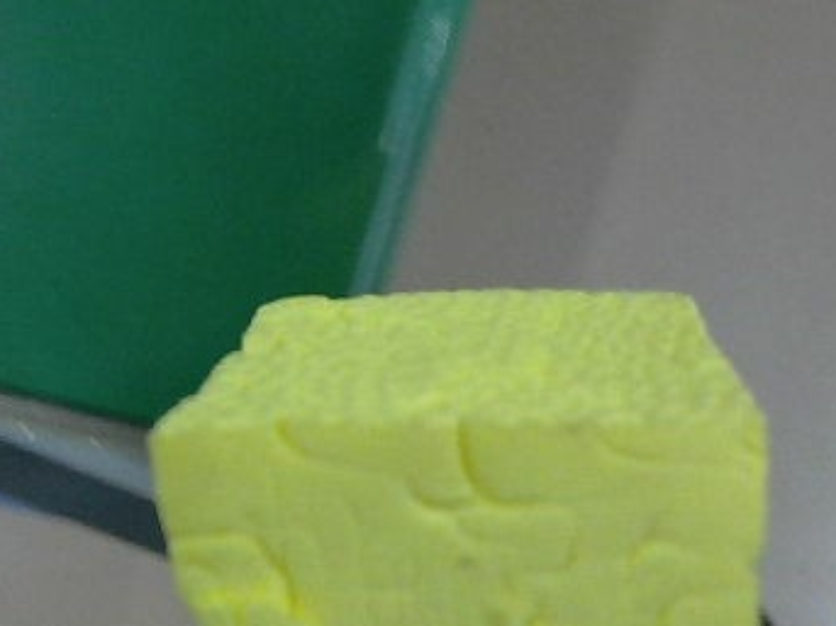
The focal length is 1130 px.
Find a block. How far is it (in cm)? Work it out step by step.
Position in the image: (469, 505)
Endpoints: (164, 524), (766, 524)
Apparent span = 766 − 164 = 602 px
Real span ≈ 5.6 cm
Distance from the camera = focal length × real span / apparent span = 1130 × 5.6 / 602 = 10.5 cm
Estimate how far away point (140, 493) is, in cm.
26.8
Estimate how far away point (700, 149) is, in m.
0.267
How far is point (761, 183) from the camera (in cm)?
26.8
